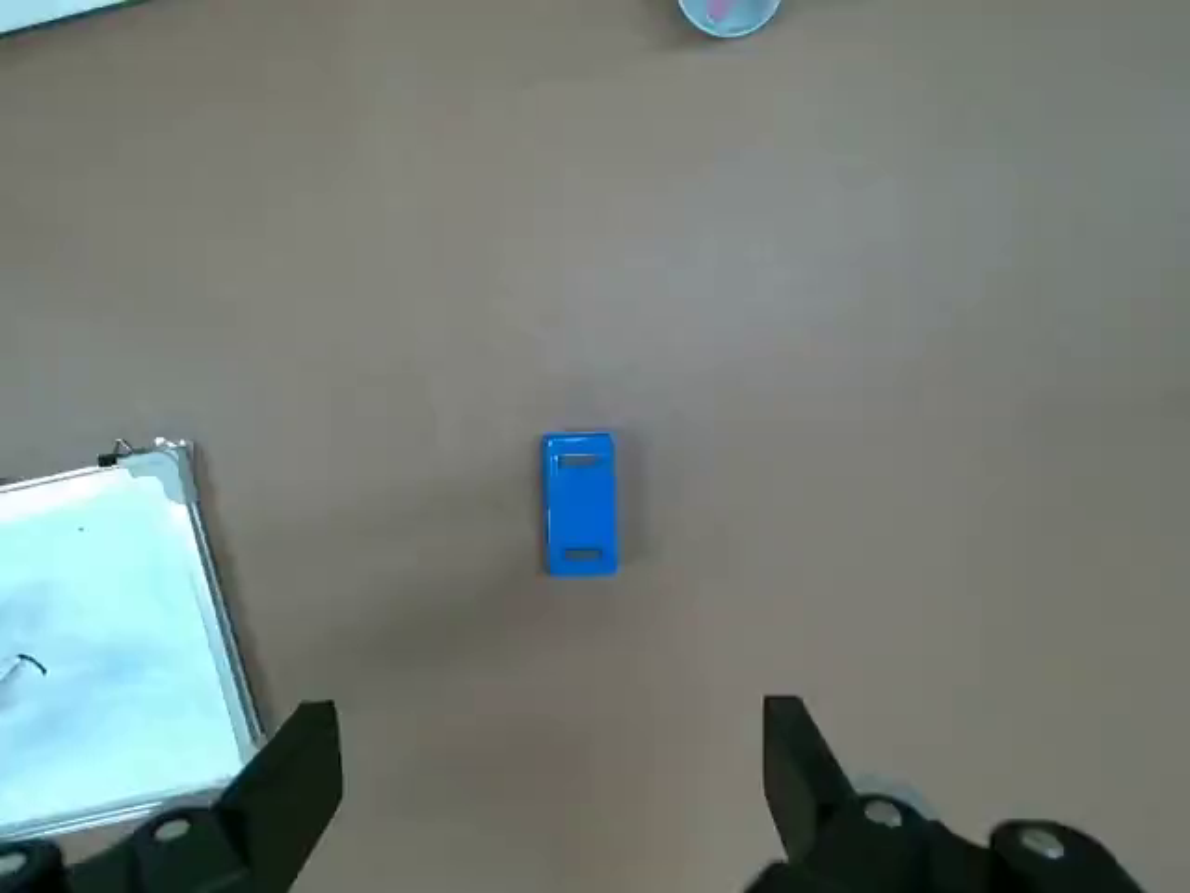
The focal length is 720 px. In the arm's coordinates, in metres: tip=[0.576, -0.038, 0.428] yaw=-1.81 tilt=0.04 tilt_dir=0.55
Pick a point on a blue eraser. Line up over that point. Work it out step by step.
Blue eraser: pixel (577, 456)
Spot straight below the gripper: (602, 476)
Error right in the image ~ -0.018 m
Error up in the image ~ 0.015 m
Image right, in the arm's axes = (cos(yaw), sin(yaw)) = (cos(-1.81), sin(-1.81)) = (-0.237, -0.972)
Image up, in the arm's axes = (-sin(yaw), cos(yaw)) = (0.972, -0.237)
Move = error right * image right + error up * image up = -0.018 * (-0.237, -0.972) + 0.015 * (0.972, -0.237) = (0.019, 0.014) m
New position = tip + move = (0.576, -0.038) + (0.019, 0.014) = (0.595, -0.024) m
Length of the move = sqrt(0.019**2 + 0.014**2) = 0.024 m
Lined up to begin with (within 0.02 m)? 0.024 >= 0.02, so no
